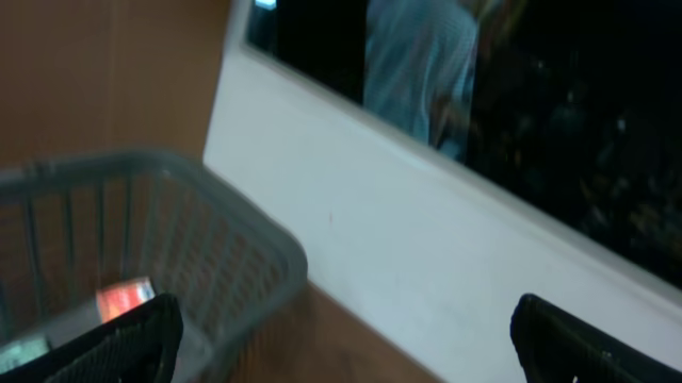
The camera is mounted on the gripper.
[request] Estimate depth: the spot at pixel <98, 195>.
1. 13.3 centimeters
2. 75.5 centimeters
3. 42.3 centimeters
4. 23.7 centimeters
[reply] 3
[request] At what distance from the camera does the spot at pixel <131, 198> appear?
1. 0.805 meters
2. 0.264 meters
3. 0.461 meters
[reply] 3
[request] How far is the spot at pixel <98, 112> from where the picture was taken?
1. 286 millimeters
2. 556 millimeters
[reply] 2
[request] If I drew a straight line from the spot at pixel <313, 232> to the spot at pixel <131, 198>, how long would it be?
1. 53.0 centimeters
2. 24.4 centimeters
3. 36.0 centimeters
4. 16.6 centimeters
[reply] 3
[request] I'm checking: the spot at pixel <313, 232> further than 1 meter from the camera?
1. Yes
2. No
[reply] 2
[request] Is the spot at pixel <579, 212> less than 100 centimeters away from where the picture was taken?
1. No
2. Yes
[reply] 2
